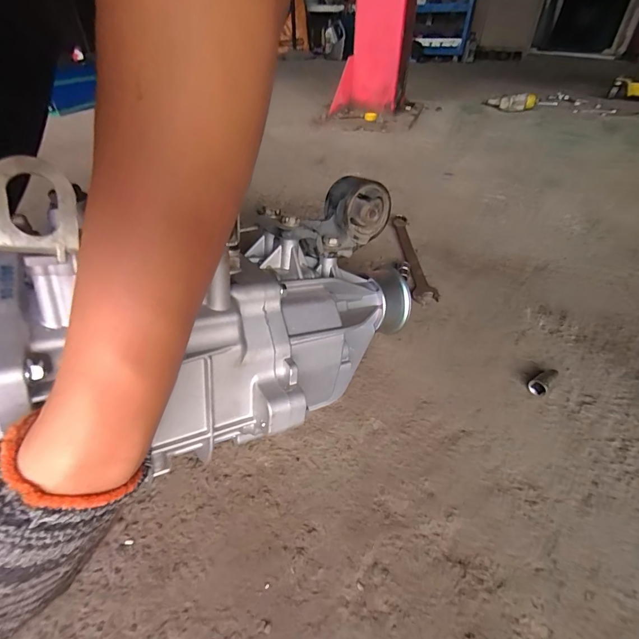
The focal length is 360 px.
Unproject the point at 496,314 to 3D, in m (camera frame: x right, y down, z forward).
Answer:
(0.263, -0.008, 0.534)

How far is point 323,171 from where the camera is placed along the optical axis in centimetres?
99.6

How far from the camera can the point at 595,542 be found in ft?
1.009

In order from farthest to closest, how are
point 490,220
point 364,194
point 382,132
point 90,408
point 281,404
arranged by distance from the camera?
point 382,132
point 490,220
point 364,194
point 281,404
point 90,408

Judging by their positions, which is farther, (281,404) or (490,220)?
(490,220)

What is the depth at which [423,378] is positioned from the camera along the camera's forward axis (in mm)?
452

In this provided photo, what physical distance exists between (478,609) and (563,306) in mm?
446

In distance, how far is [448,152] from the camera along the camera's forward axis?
3.650 feet

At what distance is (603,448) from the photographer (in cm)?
37.5

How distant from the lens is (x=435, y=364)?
468mm

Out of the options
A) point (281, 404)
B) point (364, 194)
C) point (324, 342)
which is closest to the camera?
point (281, 404)

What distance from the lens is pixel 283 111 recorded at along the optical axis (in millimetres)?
1403

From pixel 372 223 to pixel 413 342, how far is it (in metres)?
0.185

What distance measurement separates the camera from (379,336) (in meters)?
0.501

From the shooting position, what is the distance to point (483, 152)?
1.102 metres

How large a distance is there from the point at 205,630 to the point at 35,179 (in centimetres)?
33.6

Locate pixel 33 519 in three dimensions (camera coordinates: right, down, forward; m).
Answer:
(-0.112, 0.079, 0.142)

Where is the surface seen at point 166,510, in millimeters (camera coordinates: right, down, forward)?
(-141, 176, 332)

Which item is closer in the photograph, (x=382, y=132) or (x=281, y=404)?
(x=281, y=404)

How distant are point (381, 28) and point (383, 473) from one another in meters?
1.500

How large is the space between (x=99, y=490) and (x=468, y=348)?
17.43 inches

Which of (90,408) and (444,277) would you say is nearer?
(90,408)

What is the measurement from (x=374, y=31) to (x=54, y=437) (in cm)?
159.0
